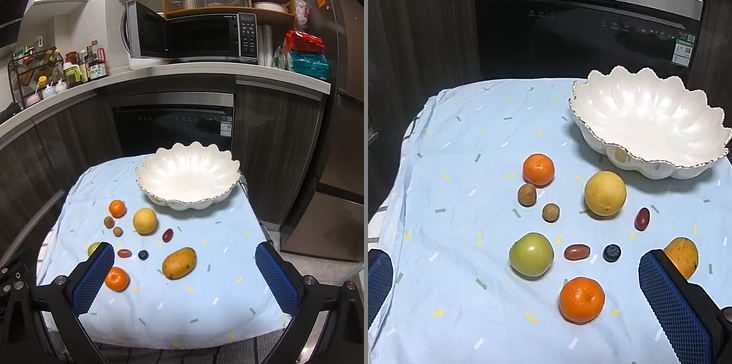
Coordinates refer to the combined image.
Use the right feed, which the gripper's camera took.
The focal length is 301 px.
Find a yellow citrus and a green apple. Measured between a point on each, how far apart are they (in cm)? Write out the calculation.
Yellow citrus: at (605, 193), depth ≈ 35.3 cm
Green apple: at (531, 254), depth ≈ 29.9 cm
Difference in the image plane ≈ 10.9 cm
Depth difference = 35.3 - 29.9 = 5.4 cm
Distance = √(difference in the image plane² + depth difference²) = √(10.9² + 5.4²) = 12.2 cm
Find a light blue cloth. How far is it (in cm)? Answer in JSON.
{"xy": [470, 323], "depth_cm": 28.1}
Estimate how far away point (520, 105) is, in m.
0.567
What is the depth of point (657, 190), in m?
0.405
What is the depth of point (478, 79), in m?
0.917
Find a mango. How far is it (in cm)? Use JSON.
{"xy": [683, 256], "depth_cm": 29.0}
